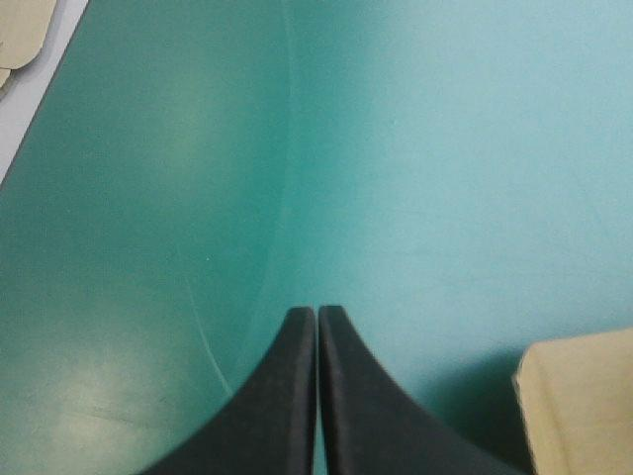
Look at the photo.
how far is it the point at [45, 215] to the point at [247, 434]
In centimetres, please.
31.2 centimetres.

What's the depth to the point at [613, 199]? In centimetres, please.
34.7 centimetres.

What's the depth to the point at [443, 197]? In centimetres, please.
34.3 centimetres.

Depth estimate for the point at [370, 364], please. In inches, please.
3.5 inches.

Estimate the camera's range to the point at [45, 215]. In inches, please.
12.9 inches.

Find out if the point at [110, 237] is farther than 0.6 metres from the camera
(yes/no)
No.

